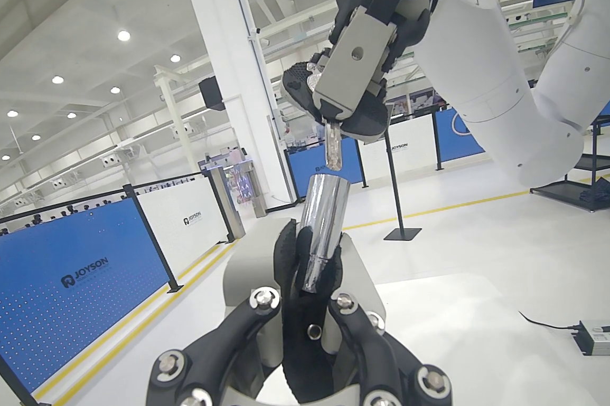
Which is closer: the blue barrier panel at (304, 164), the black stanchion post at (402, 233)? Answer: The black stanchion post.
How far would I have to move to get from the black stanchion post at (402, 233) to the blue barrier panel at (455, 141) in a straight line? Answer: 338.5 centimeters.
